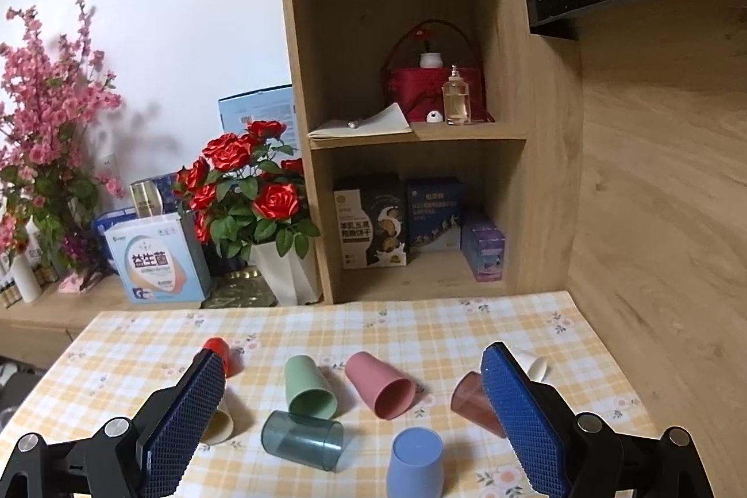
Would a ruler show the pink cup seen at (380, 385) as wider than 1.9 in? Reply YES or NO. YES
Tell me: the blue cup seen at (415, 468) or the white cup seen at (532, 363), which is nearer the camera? blue cup
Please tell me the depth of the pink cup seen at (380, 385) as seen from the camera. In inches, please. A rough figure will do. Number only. 18
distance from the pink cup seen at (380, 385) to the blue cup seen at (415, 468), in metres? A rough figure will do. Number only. 0.16
